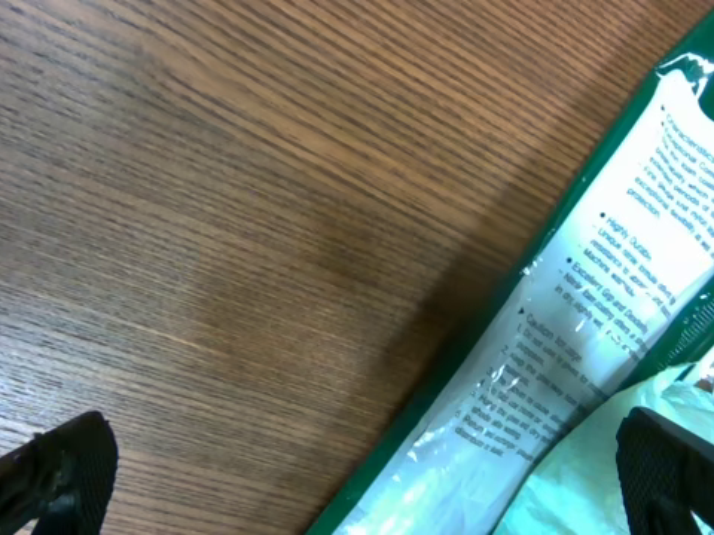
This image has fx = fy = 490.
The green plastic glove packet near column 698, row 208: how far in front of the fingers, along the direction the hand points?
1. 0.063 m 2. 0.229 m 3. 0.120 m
1
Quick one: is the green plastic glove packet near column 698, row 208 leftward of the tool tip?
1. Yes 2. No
2
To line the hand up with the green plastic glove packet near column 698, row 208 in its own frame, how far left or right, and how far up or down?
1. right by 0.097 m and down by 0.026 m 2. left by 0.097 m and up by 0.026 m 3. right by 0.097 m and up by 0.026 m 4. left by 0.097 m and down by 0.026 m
3
